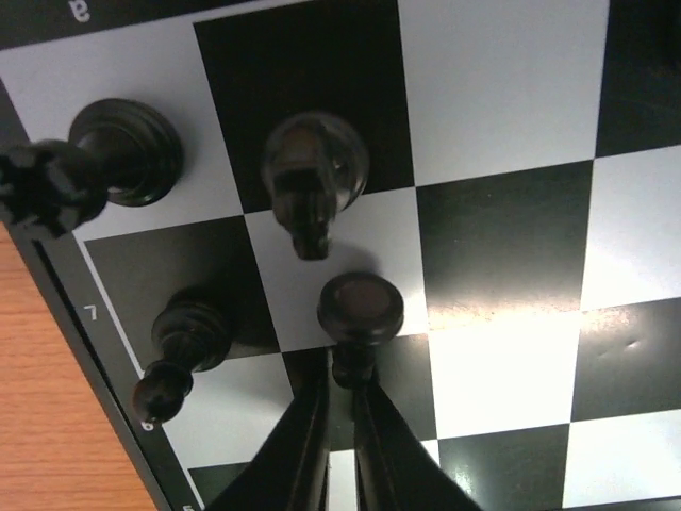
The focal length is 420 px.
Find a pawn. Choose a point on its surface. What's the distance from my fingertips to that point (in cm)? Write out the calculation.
Where the fingertips would meet: pixel (343, 409), depth ≈ 9.5 cm
Pawn: pixel (193, 334), depth ≈ 7.8 cm
Ahead = object depth - fingertip depth = 7.8 - 9.5 = -1.7 cm
Right of the fingertips ≈ -2.8 cm
Down from the fingertips ≈ -2.0 cm
Total distance = √(ahead² + right² + down²) = √((-1.7)² + (-2.8)² + (-2.0)²) = 3.8 cm
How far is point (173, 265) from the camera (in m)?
0.081
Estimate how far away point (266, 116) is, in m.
0.069
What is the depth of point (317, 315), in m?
0.079
